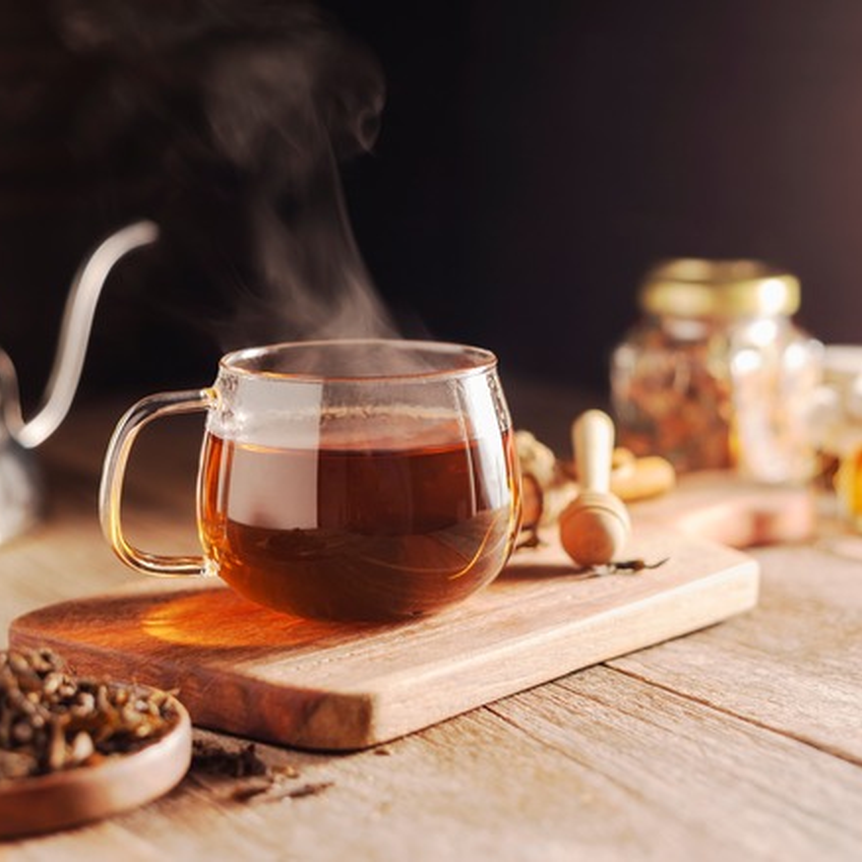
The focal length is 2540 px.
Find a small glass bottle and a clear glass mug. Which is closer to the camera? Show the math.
Small glass bottle: pixel (719, 370), depth ~ 107.0 cm
Clear glass mug: pixel (343, 479), depth ~ 78.0 cm
Comparison: 78.0 < 107.0
Answer: clear glass mug
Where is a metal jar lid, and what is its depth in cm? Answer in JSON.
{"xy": [719, 288], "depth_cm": 105.7}
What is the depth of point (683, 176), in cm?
124.1
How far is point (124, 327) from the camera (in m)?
1.416
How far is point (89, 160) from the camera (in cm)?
138.2
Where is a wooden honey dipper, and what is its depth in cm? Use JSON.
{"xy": [595, 500], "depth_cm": 88.4}
